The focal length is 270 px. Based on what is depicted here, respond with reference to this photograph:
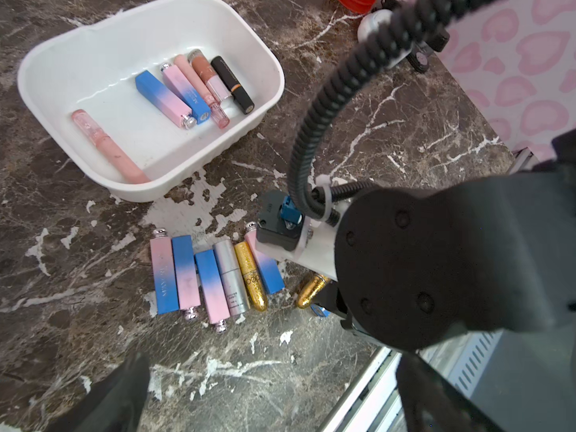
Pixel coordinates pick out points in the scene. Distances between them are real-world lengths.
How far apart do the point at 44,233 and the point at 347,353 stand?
34.8 cm

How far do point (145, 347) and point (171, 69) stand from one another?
0.30 m

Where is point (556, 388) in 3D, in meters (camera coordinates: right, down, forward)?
(0.406, 0.245, 0.429)

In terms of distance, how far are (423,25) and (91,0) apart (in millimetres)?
448

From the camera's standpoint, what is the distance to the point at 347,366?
1.054ft

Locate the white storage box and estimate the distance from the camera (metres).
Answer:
[38,60], 0.226 metres

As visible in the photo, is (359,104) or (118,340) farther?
(359,104)

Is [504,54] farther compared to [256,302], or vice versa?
[504,54]

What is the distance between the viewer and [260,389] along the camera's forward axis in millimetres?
279

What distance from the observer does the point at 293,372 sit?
0.972 ft

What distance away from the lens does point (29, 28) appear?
0.29 meters

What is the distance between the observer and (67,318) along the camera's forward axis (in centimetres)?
23.3

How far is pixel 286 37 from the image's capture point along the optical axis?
43.6cm

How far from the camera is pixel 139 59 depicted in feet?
1.02

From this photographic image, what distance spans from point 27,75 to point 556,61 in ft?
2.63

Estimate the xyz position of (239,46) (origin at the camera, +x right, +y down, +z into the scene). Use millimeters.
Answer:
(-65, -209, 343)

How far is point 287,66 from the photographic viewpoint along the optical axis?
0.42 m

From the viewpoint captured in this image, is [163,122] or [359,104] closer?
[163,122]
